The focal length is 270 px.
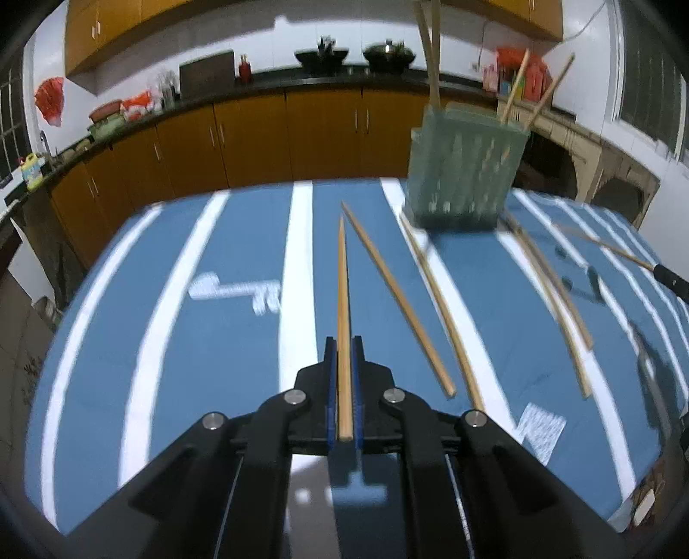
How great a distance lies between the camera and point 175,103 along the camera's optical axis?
123.5cm

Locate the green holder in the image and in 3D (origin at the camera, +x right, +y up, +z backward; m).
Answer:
(465,172), at (0.133, 0.118, -0.249)

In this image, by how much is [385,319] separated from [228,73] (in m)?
1.94

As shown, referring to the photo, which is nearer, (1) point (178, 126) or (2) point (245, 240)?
(2) point (245, 240)

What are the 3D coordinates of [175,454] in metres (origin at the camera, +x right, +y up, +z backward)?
(-0.042, -0.044, -0.045)

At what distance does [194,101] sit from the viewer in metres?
0.98

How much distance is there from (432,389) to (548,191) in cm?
142.9

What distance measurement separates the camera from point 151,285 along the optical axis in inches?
9.27

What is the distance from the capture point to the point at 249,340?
0.641 ft

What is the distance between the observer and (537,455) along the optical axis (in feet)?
0.39

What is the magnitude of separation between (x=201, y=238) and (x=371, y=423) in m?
0.31

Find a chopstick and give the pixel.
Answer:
(342, 301)

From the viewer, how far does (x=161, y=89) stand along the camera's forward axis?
1157 millimetres

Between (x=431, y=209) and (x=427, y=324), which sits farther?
(x=431, y=209)

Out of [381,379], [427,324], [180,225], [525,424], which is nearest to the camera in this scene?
[381,379]

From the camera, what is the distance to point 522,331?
7.72 inches

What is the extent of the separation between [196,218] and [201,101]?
117.7cm

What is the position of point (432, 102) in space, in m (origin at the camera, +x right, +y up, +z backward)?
(0.081, 0.162, -0.191)

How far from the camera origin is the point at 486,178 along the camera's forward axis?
0.26 metres
